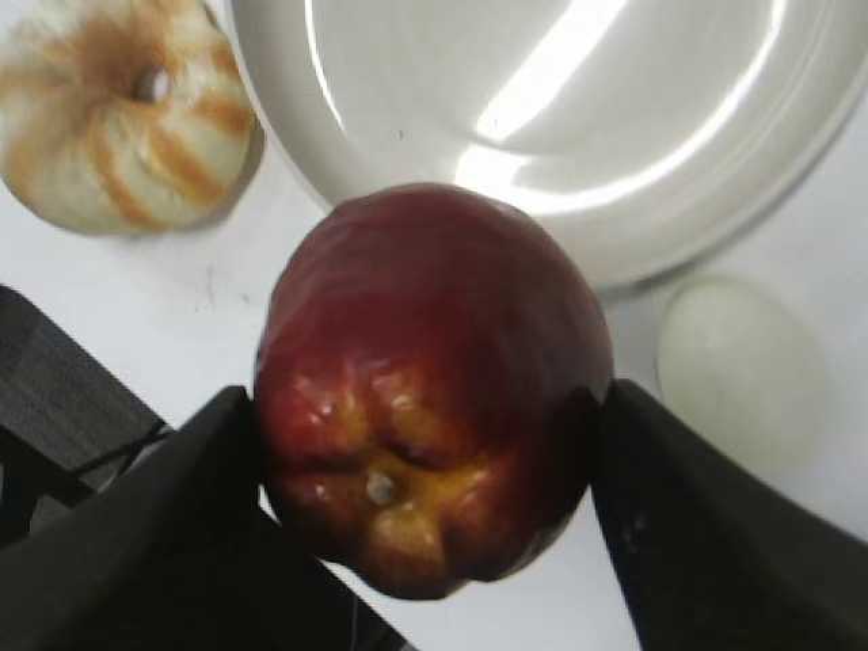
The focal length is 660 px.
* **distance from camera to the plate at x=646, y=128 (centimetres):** 19.5
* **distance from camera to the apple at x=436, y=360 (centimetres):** 9.4
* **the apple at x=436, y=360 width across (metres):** 0.058
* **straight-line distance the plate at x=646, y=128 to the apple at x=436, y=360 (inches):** 5.2
